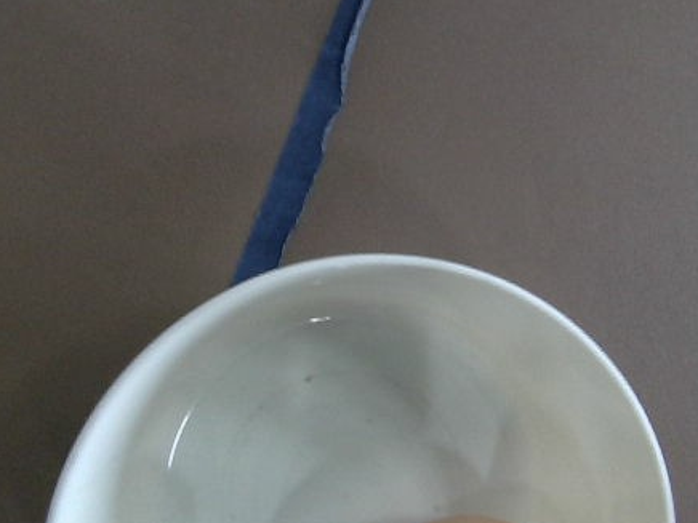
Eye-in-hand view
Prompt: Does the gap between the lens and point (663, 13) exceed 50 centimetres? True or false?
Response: false

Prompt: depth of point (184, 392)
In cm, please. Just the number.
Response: 17.2

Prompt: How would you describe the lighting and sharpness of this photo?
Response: Dim and slightly blurry

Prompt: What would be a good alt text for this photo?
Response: A white bowl or cup seen from above on a brown surface, with a strip of blue material behind it.

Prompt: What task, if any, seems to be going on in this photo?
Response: It's unclear, but the camera may be reaching for or holding a white bowl or cup.

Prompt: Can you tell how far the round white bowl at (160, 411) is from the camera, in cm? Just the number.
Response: 17.1

